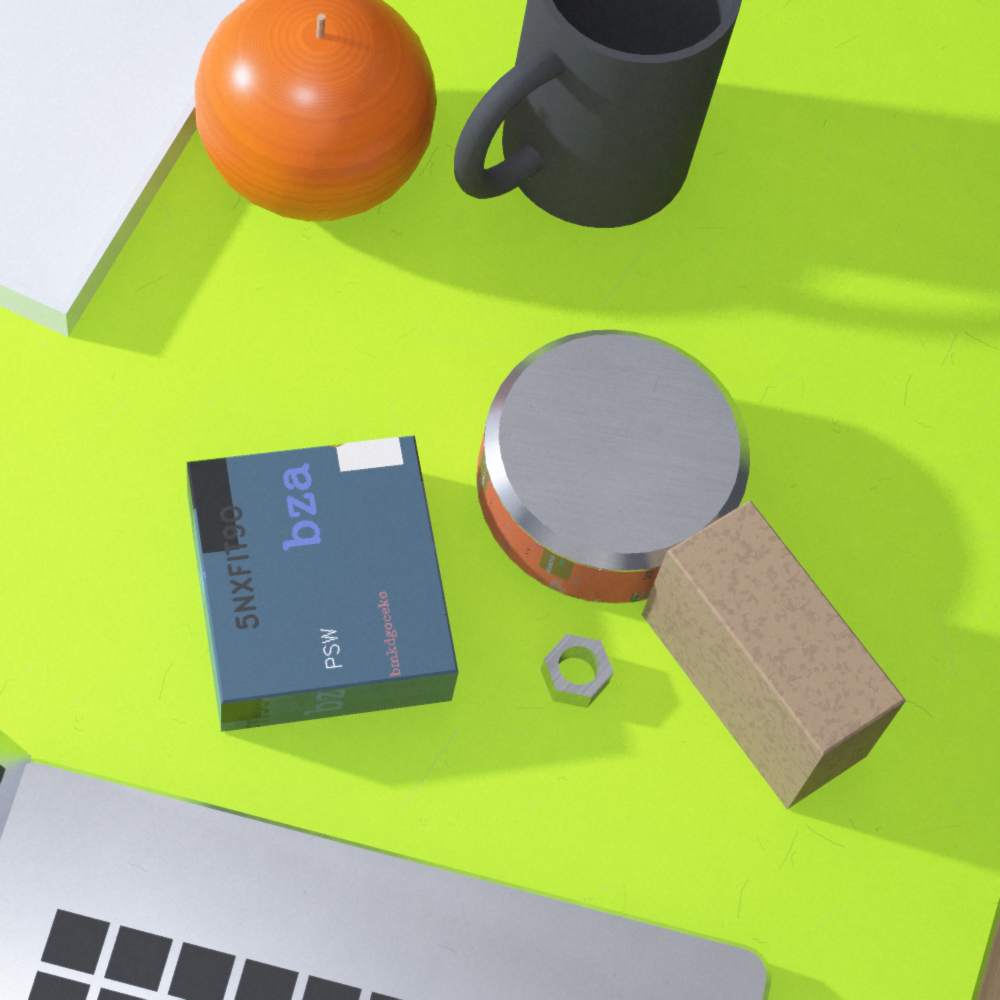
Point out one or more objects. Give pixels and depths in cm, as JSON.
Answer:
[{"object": "can", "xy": [608, 461], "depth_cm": 80.0}]

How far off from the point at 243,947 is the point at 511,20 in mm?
352

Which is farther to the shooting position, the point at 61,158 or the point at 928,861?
the point at 61,158

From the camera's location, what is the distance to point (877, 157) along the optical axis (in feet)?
2.955

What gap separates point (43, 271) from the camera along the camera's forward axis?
2.768 ft

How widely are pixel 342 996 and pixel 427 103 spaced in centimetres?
28.8

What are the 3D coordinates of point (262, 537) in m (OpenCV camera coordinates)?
(-0.073, 0.012, 0.786)

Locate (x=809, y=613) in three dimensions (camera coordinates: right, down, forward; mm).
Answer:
(93, 34, 766)

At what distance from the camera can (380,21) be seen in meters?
0.820

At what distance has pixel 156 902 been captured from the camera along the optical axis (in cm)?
74.9

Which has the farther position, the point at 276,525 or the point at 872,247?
the point at 872,247

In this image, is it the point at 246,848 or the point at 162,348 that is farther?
the point at 162,348

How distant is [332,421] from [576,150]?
120 mm

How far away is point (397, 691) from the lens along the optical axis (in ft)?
2.560

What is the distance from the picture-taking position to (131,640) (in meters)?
0.795

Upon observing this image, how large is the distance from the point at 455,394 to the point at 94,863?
0.199 m

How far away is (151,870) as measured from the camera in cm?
75.3

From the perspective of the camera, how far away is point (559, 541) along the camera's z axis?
0.788 m
